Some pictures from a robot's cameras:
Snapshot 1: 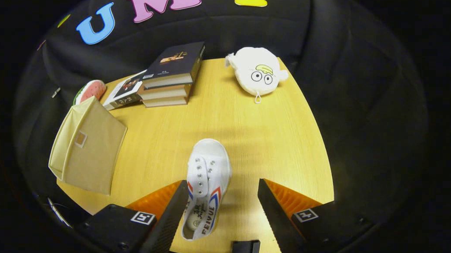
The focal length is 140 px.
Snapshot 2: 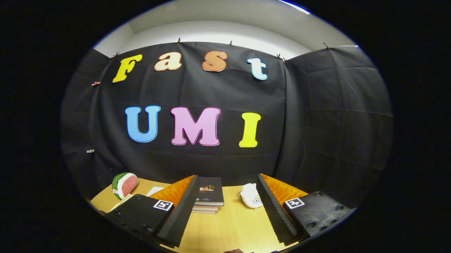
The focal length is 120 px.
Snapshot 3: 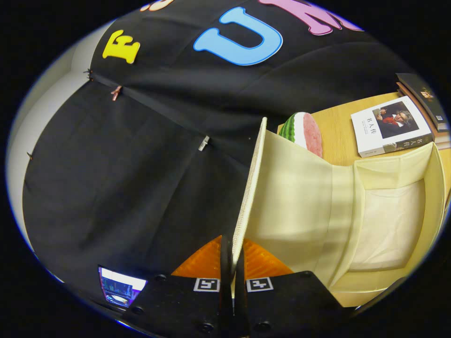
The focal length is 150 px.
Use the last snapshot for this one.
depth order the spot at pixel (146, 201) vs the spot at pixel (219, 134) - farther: the spot at pixel (219, 134)
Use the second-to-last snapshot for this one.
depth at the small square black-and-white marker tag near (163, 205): 6.1cm
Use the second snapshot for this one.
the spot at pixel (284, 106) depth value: 95.9cm
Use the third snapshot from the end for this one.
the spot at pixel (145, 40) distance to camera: 54.1cm
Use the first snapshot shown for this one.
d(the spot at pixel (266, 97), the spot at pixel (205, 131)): 22.4cm
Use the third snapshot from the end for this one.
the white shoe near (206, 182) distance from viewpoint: 23.8cm
